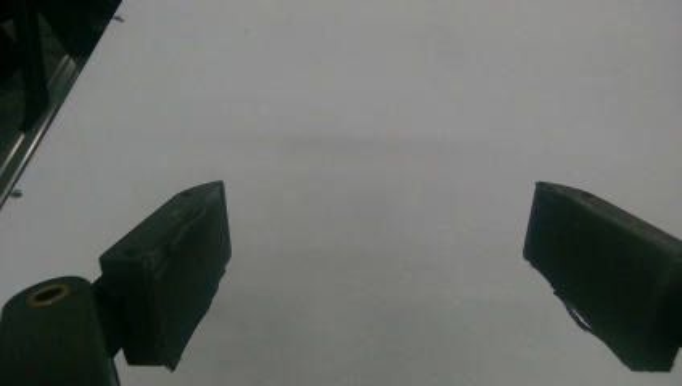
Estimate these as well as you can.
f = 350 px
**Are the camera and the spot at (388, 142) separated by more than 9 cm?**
Yep

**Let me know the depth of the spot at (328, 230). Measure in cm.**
14.3

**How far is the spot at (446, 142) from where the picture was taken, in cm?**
17.4

